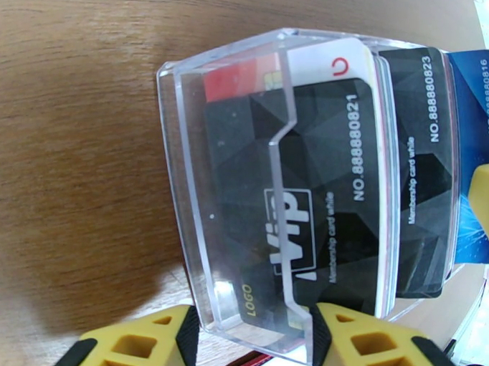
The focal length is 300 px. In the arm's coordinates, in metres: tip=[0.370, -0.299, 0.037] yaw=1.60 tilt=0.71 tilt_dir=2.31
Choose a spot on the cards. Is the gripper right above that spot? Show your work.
Cards: at (320, 182)
Going straight down, the gripper lands at: (266, 311)
Error right in the image ~ 0.002 m
Error up in the image ~ 0.045 m
Image right, in the arm's axes = (cos(yaw), sin(yaw)) = (cos(1.60), sin(1.60)) = (-0.029, 1.000)
Image up, in the arm's axes = (-sin(yaw), cos(yaw)) = (-1.000, -0.029)
Move = error right * image right + error up * image up = 0.002 * (-0.029, 1.000) + 0.045 * (-1.000, -0.029) = (-0.045, 0.001) m
New position = tip + move = (0.370, -0.299) + (-0.045, 0.001) = (0.325, -0.298) m
Distance to move = sqrt((-0.045)**2 + 0.001**2) = 0.045 m
Lined up (within 0.02 m)? 0.045 >= 0.02, so no
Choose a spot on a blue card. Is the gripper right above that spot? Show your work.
Blue card: at (475, 145)
Going straight down, the gripper lands at: (266, 311)
Error right in the image ~ 0.073 m
Error up in the image ~ 0.056 m
Image right, in the arm's axes = (cos(yaw), sin(yaw)) = (cos(1.60), sin(1.60)) = (-0.029, 1.000)
Image up, in the arm's axes = (-sin(yaw), cos(yaw)) = (-1.000, -0.029)
Move = error right * image right + error up * image up = 0.073 * (-0.029, 1.000) + 0.056 * (-1.000, -0.029) = (-0.058, 0.071) m
New position = tip + move = (0.370, -0.299) + (-0.058, 0.071) = (0.312, -0.228) m
Distance to move = sqrt((-0.058)**2 + 0.071**2) = 0.092 m
Lined up (within 0.02 m)? 0.092 >= 0.02, so no
